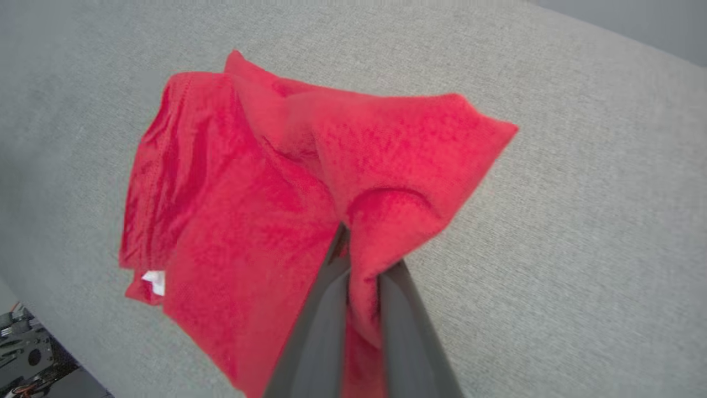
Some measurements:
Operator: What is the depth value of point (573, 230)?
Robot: 18.4 cm
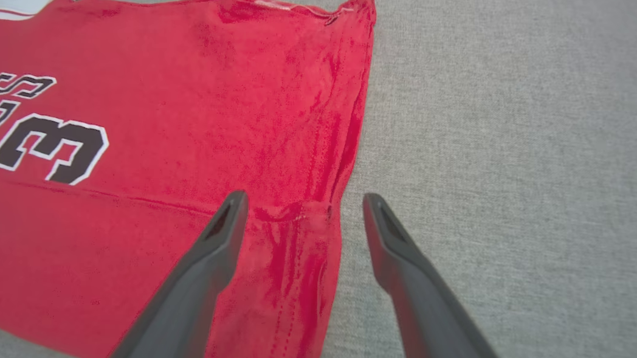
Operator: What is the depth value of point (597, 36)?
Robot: 20.7 cm
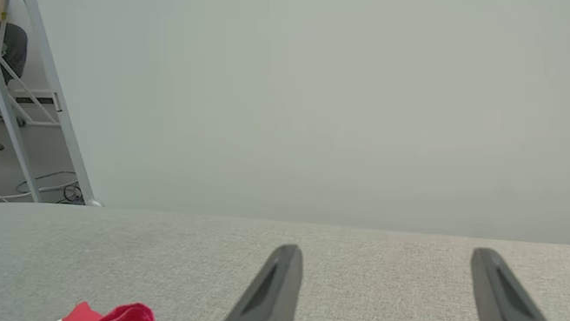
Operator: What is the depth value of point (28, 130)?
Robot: 283.5 cm
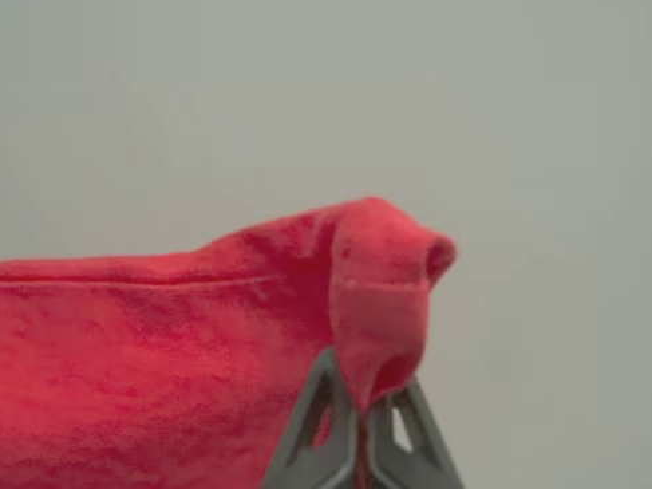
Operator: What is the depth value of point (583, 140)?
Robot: 38.9 cm
